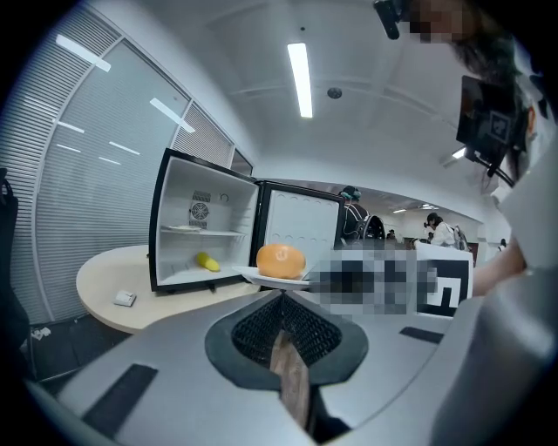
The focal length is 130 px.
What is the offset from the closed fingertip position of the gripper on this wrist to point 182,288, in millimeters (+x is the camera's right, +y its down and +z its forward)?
(-348, 173, 259)

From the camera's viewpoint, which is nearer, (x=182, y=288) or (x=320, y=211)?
(x=182, y=288)

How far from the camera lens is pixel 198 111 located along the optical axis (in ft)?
3.945

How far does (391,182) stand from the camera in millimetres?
2251

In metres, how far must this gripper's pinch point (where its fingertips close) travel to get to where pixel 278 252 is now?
0.109

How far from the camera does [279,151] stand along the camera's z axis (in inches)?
109.01

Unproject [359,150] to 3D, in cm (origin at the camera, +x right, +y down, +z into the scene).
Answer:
(170.2, -159.2, 237.1)

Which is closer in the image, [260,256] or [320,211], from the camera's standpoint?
[260,256]

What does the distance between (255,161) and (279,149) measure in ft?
1.997

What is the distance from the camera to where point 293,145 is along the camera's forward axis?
269.1 centimetres

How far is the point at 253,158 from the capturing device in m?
2.637

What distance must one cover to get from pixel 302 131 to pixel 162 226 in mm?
3242

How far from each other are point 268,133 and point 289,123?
1.775ft

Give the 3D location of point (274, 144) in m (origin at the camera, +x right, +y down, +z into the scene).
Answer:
(-0.148, -1.863, 2.790)

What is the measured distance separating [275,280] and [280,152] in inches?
121.91

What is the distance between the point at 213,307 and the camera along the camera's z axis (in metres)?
0.073

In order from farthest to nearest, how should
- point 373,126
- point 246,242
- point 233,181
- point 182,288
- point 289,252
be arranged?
point 373,126 → point 246,242 → point 233,181 → point 182,288 → point 289,252

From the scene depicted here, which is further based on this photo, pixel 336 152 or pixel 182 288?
pixel 336 152

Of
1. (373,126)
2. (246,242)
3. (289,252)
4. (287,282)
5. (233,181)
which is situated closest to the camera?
(287,282)

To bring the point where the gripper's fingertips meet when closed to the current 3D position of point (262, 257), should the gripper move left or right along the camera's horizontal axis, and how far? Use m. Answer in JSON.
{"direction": "left", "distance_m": 0.039}

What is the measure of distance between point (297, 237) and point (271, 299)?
0.505m

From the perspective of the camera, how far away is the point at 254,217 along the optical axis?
0.581m

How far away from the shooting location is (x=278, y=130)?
2.747 meters

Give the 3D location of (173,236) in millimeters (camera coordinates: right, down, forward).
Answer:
(-483, 57, 495)

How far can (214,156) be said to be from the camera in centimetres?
168.6

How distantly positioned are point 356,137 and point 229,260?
3331 millimetres

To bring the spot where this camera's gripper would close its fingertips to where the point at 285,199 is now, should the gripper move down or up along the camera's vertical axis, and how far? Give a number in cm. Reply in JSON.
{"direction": "up", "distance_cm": 16.0}
